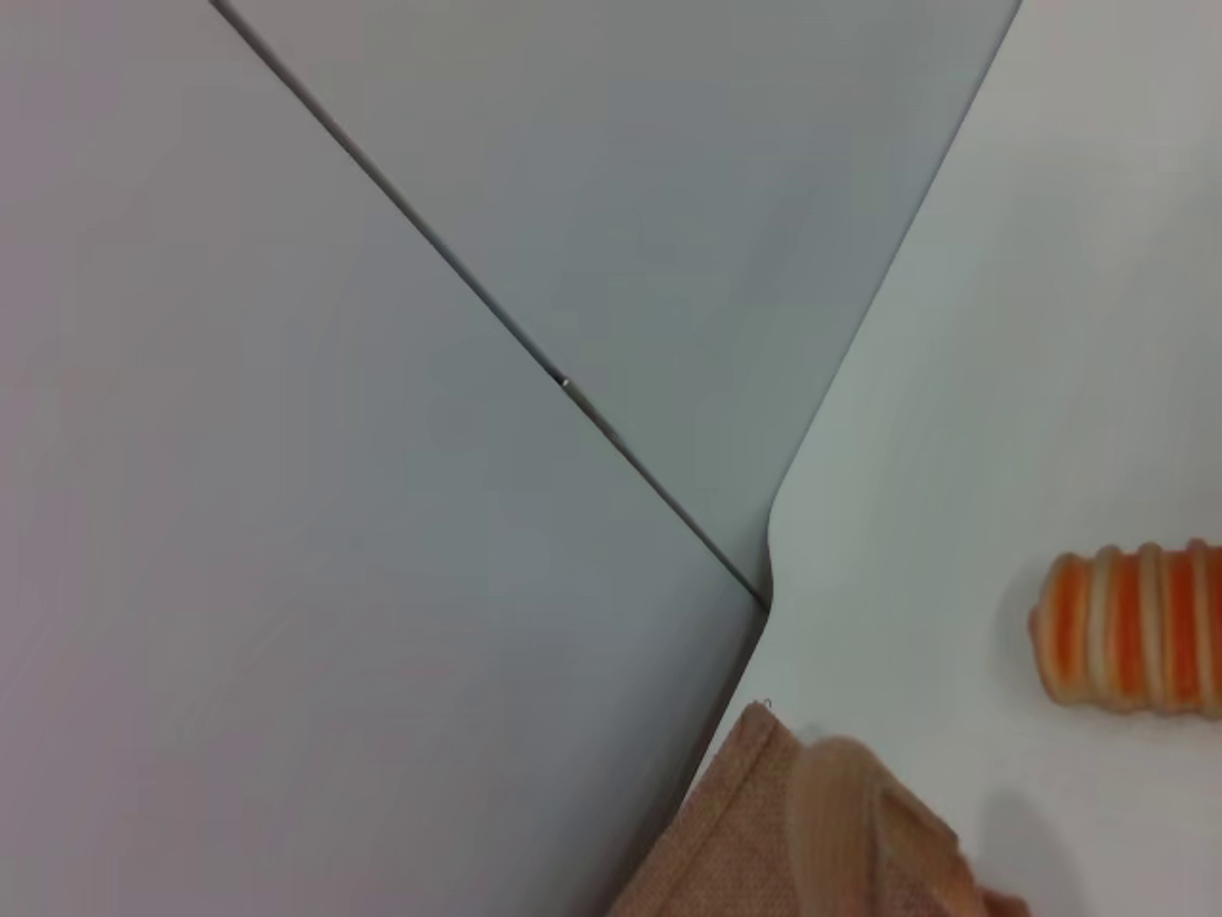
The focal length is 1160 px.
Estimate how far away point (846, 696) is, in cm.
45.9
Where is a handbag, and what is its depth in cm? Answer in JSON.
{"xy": [737, 831], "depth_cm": 42.9}
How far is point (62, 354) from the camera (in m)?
0.278
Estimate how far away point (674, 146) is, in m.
0.416
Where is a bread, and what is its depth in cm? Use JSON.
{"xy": [1129, 631], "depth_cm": 36.6}
